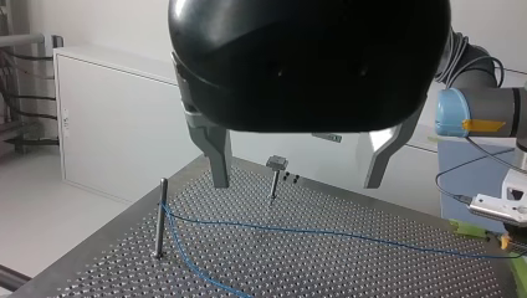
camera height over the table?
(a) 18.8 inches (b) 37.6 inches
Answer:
a
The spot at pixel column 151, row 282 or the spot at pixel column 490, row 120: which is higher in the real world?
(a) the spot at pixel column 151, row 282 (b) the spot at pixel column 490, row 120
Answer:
b
